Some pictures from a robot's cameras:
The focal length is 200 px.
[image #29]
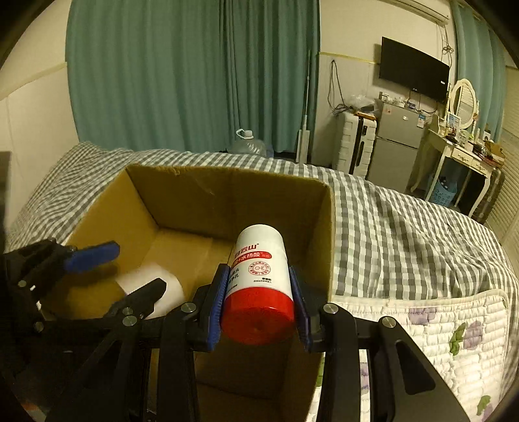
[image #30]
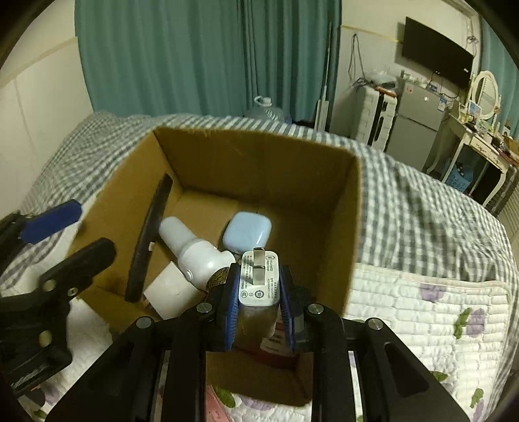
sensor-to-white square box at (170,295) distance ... 174 mm
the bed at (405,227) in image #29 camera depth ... 244 mm
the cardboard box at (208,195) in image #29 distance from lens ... 194 mm
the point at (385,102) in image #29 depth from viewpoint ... 1086 mm
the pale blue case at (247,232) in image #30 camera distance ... 211 mm
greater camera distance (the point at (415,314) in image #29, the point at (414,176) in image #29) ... the point at (414,176) in image #29
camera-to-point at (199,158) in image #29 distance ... 394 mm
